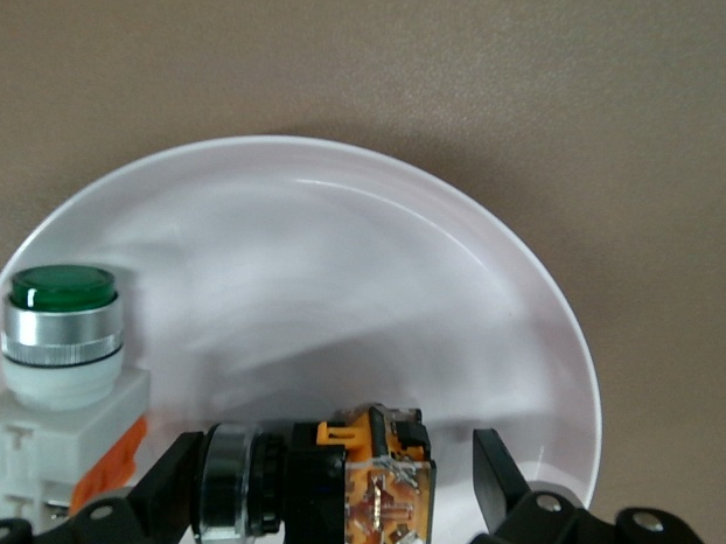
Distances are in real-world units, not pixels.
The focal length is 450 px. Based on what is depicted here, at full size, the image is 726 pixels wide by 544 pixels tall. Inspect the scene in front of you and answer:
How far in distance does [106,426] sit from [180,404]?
0.088 ft

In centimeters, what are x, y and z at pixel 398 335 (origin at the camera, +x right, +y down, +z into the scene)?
(1.1, 2.0, 14.3)

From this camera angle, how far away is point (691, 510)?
158 millimetres

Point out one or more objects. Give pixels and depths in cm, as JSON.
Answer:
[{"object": "green button", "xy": [61, 336], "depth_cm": 11.5}, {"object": "switch", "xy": [313, 481], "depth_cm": 12.8}]

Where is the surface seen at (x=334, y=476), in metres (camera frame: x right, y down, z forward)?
(-0.008, 0.058, 0.128)

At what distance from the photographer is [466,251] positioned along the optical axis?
0.430ft

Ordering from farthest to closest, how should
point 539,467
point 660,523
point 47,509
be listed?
point 539,467
point 47,509
point 660,523

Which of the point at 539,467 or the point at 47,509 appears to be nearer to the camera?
the point at 47,509

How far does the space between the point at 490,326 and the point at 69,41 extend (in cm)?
14.6

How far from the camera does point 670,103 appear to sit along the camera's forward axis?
0.126 meters

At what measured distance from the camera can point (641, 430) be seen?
15.1 centimetres

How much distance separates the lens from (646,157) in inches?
5.10

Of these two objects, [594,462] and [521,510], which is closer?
[521,510]

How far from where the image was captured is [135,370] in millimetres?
144

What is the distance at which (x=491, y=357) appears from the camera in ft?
0.467

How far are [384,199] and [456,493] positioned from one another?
0.344 ft

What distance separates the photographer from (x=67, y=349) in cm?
11.6

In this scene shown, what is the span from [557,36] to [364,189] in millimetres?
67
